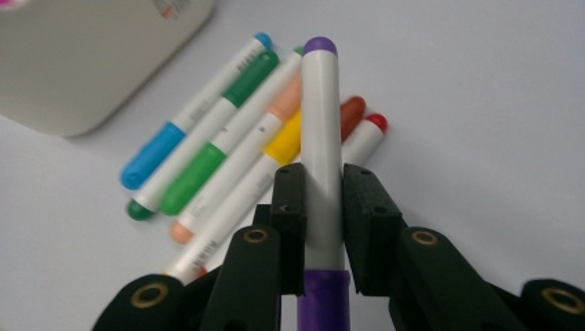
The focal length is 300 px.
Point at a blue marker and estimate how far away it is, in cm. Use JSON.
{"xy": [164, 141], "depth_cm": 18.5}
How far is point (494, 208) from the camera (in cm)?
15.5
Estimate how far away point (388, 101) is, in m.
0.189
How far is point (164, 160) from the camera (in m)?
0.181
